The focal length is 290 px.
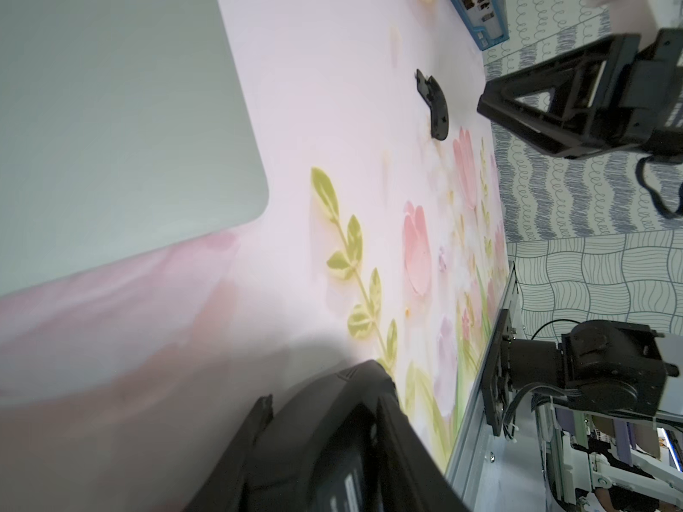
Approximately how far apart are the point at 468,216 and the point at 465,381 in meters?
0.177

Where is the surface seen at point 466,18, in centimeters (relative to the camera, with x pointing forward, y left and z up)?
(41.9, -17.9, 32.2)

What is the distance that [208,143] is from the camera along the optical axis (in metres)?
0.078

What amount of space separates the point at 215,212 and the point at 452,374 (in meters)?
0.257

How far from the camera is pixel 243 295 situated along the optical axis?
9.6 cm

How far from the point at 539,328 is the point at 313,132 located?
756mm

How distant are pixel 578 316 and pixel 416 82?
0.646 meters

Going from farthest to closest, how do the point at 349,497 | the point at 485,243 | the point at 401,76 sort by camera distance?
1. the point at 485,243
2. the point at 401,76
3. the point at 349,497

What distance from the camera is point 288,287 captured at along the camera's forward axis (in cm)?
11.2

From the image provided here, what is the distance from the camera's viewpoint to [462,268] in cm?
32.0

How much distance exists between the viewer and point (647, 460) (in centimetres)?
69.8

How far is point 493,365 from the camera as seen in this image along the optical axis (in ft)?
1.197

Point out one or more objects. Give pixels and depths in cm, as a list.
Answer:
- curved black mouse cover [439, 114]: 27.1 cm

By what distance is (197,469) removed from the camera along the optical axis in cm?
8.0

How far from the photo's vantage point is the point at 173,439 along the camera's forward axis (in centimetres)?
7.5

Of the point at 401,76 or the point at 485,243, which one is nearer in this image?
the point at 401,76

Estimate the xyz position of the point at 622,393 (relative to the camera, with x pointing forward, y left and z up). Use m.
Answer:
(0.316, -0.287, -0.132)

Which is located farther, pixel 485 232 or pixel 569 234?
pixel 569 234
